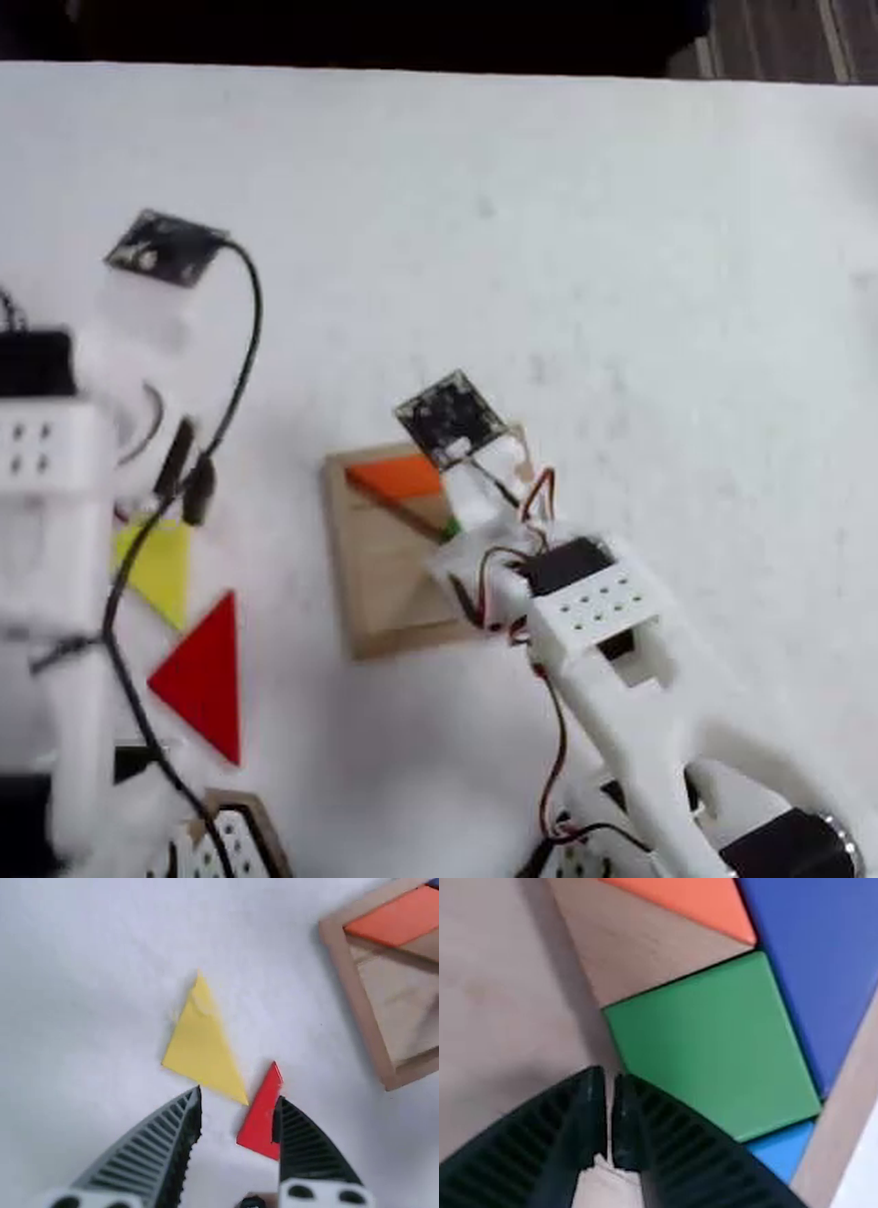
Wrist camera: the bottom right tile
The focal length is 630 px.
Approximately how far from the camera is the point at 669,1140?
10.7 cm

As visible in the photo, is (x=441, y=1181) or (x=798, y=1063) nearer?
(x=441, y=1181)

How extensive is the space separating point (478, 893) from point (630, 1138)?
60 millimetres

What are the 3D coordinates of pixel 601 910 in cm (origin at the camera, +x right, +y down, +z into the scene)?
(-1.2, -2.7, 12.6)

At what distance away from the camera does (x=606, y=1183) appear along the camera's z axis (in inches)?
5.49

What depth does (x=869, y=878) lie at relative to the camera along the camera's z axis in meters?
0.13

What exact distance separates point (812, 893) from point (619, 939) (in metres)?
0.04

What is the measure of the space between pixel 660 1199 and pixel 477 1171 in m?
0.03

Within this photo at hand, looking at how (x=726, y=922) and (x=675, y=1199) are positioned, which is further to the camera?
(x=726, y=922)

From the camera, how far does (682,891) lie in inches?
4.95

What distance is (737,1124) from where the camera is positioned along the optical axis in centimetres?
13.2

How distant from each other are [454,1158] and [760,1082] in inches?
2.47

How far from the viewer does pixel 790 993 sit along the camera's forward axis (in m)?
0.13

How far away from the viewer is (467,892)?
12.8cm

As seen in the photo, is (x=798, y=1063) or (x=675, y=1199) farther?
(x=798, y=1063)

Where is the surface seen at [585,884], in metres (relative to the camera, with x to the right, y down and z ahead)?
(-0.015, -0.032, 0.125)

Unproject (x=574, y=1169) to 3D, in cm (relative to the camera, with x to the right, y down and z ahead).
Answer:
(-1.5, 2.3, 11.4)

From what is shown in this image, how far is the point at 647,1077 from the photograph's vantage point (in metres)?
0.13

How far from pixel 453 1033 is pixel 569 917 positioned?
35 mm

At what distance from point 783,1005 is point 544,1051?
0.167 ft

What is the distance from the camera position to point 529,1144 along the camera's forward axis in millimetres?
105
